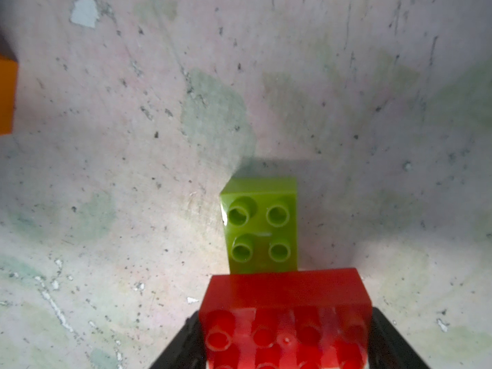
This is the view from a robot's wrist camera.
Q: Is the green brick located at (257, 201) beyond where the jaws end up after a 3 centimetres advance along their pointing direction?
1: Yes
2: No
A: 2: No
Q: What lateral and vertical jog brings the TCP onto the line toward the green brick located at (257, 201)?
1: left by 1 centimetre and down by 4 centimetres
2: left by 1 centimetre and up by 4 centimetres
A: 2: left by 1 centimetre and up by 4 centimetres
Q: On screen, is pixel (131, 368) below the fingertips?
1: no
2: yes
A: 2: yes
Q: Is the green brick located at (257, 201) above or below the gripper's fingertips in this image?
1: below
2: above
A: 2: above
